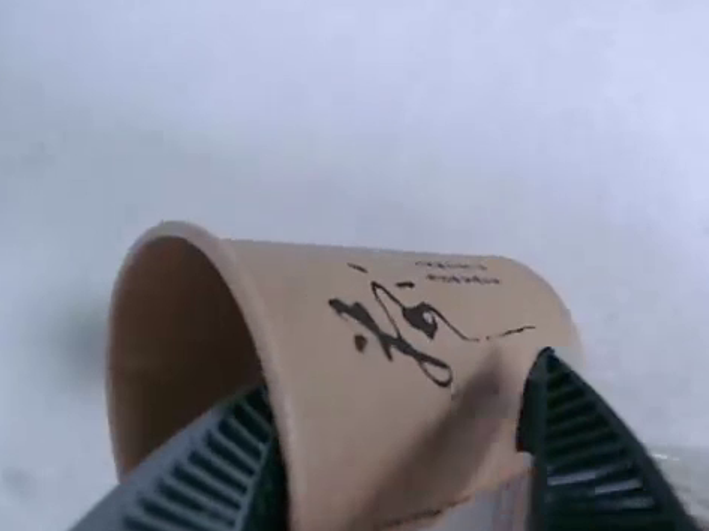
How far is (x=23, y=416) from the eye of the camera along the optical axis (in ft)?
0.626

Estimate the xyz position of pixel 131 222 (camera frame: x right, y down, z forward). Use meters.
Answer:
(-0.065, -0.012, 0.197)

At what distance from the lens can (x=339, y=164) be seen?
206 millimetres

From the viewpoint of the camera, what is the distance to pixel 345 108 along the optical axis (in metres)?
0.207

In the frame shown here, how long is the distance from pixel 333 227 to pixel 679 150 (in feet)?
0.384

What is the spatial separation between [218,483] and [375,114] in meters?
0.139

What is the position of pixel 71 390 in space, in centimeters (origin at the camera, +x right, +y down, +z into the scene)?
(-8.0, 3.5, 19.3)

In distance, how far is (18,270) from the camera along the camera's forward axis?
19.2cm

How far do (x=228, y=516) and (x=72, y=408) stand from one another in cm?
12.0

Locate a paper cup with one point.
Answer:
(355, 356)

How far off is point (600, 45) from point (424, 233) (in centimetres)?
8.5

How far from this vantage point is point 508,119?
214 mm

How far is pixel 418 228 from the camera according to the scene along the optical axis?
20.9cm

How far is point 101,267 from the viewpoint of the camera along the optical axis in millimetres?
195

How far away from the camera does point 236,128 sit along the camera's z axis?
20.3 centimetres
